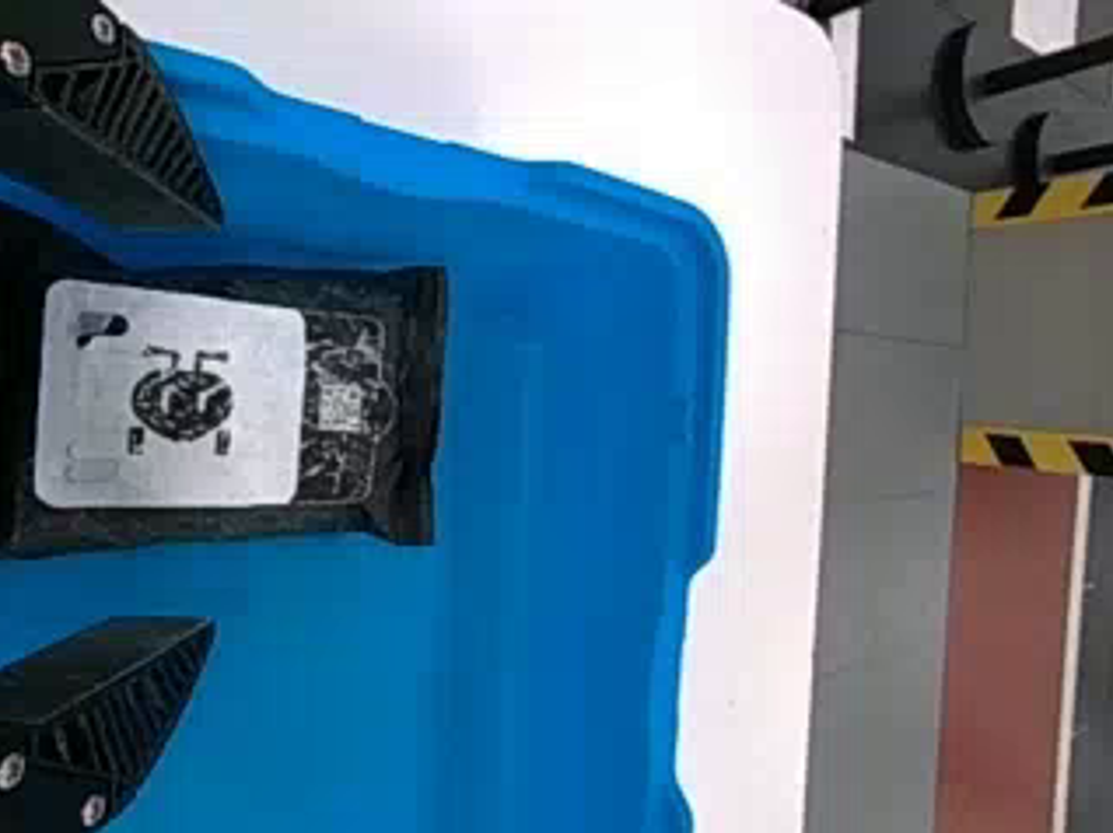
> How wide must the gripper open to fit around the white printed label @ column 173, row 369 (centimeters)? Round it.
7 centimeters
